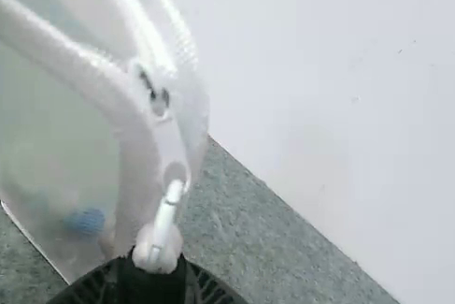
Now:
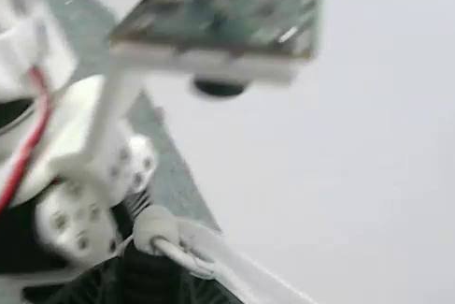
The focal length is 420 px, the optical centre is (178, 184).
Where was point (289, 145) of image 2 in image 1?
[326, 30]
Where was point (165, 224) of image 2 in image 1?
moved
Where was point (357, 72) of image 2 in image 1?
out of view
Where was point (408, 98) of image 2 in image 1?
out of view
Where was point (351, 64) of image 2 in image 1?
out of view
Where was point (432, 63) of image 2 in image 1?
out of view
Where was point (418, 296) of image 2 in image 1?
out of view
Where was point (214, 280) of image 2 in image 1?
on the gripper
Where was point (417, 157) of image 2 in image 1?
out of view
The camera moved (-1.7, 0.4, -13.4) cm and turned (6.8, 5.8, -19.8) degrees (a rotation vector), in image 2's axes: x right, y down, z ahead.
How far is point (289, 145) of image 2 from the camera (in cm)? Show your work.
In image 1: (326, 30)
Lens distortion: small
With the camera's turn undone = (326, 30) rotated by (-6.8, -5.8, 19.8) degrees = (309, 135)
Shift in x = 309 − 289 = 20 px
Pixels from centre = 309 − 178 = 131 px
Depth = (focal length × move right − pixels from centre × move ahead) ÷ shift = (420 × (-1.7) − 131 × (-13.4)) ÷ 20 = (-714 − (-1755.4)) ÷ 20 = 1041.4 ÷ 20 = 52.1 cm
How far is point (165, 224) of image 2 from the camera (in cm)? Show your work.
In image 1: it moved, so can't triangulate
Estimated depth ≈ 12.2 cm
